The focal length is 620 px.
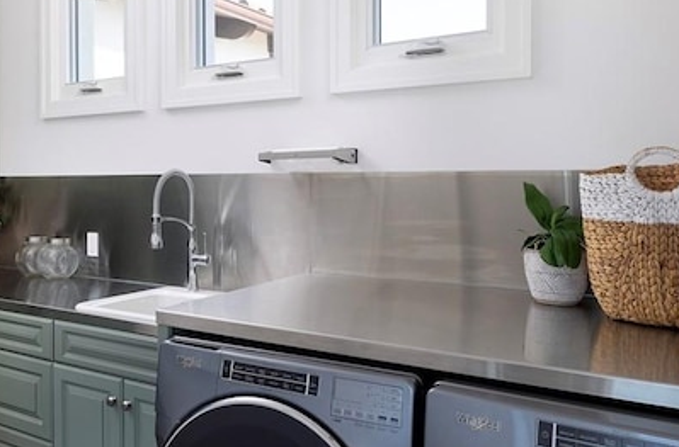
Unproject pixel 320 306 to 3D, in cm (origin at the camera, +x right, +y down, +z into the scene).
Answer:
(-6, 23, 171)

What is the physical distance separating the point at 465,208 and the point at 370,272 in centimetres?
40

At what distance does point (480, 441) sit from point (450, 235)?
3.09ft

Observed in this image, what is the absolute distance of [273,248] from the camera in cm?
235

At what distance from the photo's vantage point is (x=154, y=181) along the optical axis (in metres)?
2.58

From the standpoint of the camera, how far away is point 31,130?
2875mm

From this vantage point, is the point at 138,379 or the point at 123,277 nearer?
the point at 138,379

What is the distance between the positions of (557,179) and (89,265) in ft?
6.57

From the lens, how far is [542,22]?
1909mm

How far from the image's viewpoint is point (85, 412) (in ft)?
6.63

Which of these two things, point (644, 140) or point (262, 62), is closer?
point (644, 140)

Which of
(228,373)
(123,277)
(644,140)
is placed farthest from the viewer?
(123,277)

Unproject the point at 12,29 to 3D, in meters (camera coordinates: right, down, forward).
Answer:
(-1.64, -0.97, 2.90)

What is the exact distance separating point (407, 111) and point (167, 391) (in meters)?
1.16

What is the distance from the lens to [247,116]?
2342 millimetres

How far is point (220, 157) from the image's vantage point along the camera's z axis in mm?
2407

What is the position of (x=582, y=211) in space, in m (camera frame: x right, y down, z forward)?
(0.61, -0.03, 1.66)

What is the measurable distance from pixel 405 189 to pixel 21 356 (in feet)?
4.88

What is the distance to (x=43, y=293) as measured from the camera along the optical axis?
2343 millimetres

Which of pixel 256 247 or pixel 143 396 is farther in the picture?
pixel 256 247

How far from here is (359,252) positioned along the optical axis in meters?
2.21

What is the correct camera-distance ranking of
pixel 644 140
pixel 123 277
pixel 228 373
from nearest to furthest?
pixel 228 373
pixel 644 140
pixel 123 277

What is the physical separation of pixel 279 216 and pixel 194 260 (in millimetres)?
412
